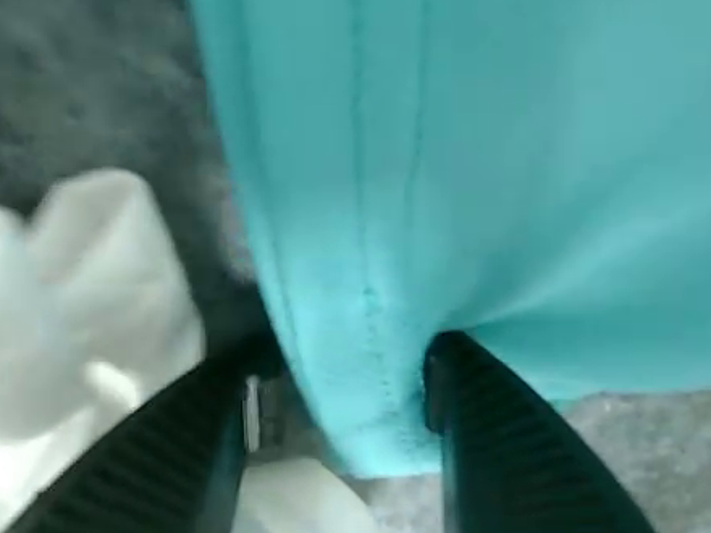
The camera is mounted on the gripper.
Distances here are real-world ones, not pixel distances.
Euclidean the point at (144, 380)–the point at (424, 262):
4 cm.
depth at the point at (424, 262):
11 cm.
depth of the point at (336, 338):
12 cm.
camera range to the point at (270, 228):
10 cm.
